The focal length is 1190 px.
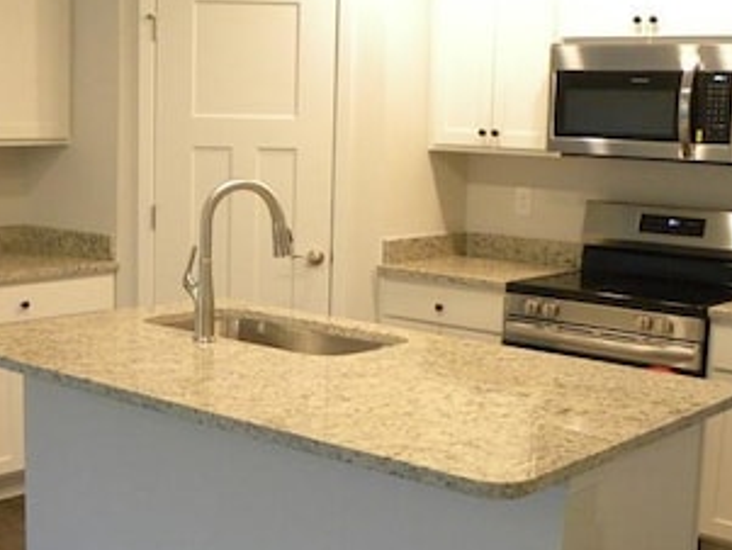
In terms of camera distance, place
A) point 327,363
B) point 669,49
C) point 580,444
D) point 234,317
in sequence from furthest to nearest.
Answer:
point 669,49 → point 234,317 → point 327,363 → point 580,444

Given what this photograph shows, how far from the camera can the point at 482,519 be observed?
2389mm

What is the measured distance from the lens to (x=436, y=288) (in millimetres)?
4754

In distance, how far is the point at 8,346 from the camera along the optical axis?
2929 mm

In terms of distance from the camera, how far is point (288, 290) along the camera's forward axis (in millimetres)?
4800

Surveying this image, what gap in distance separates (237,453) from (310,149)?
7.10 ft

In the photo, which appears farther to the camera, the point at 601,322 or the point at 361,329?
the point at 601,322

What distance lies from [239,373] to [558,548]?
0.85 metres

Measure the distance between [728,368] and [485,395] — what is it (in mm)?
1744

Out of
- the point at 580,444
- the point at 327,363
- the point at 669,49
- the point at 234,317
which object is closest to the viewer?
the point at 580,444

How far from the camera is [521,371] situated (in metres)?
2.86

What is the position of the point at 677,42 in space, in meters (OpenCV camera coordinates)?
(1.07, -0.81, 4.29)

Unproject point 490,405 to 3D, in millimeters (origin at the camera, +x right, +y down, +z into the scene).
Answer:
(254, 270, 2509)

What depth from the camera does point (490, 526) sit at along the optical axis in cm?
238

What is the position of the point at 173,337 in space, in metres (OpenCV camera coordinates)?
(-0.51, 0.16, 3.12)

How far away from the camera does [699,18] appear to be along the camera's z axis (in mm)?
4270

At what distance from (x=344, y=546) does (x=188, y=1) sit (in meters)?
2.69

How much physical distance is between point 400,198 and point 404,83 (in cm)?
47

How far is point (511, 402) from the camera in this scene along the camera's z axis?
8.34 feet

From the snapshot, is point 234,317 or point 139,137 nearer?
point 234,317

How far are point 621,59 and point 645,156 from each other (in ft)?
1.19

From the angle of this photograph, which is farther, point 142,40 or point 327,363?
point 142,40

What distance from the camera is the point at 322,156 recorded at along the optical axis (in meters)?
4.73
